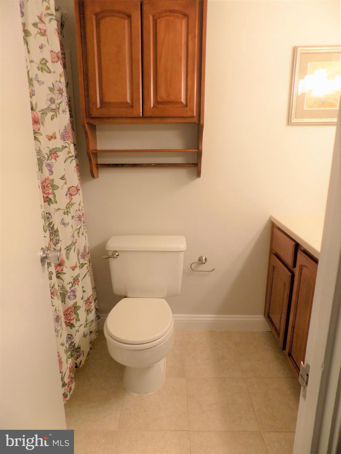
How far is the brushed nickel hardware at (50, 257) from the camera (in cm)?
105.4
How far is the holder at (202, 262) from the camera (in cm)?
197.6
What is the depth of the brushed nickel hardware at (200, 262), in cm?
197.6
